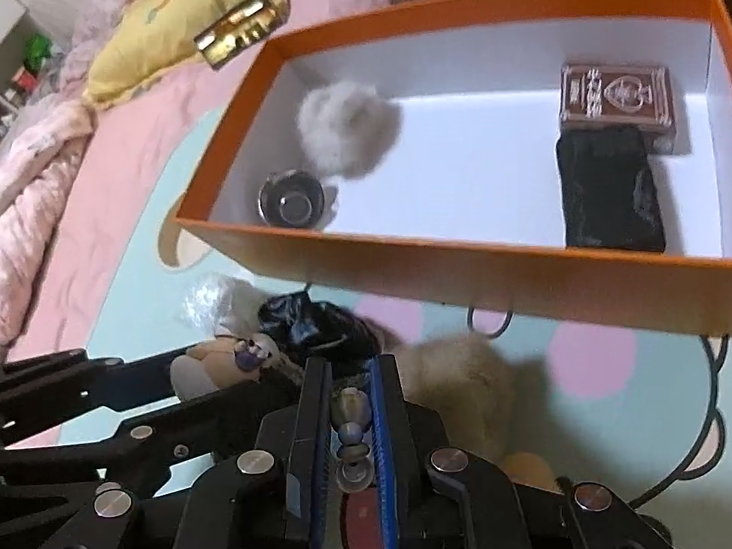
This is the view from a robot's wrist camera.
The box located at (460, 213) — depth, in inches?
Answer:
The depth is 8.7 in.
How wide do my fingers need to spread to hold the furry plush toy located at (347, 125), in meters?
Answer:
Somewhere near 0.059 m.
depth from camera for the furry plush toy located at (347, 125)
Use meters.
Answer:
Its depth is about 0.252 m.
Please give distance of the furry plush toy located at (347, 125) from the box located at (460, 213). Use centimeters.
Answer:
About 8.1 cm.
